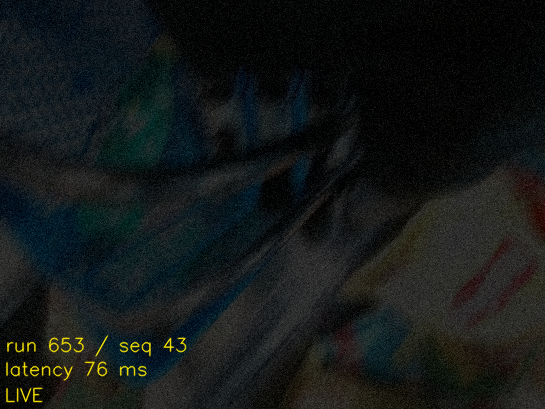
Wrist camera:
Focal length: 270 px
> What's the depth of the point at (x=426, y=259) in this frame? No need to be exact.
10 inches
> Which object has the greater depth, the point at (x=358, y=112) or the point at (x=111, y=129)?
the point at (x=111, y=129)
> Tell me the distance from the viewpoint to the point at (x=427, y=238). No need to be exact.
10 inches
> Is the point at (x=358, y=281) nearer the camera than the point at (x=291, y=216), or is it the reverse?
the point at (x=291, y=216)
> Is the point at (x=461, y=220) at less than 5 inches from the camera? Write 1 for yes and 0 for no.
0
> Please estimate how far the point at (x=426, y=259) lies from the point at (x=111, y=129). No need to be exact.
13 inches
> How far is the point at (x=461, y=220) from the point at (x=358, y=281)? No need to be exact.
4 inches
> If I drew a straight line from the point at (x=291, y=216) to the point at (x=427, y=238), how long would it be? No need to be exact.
8 inches
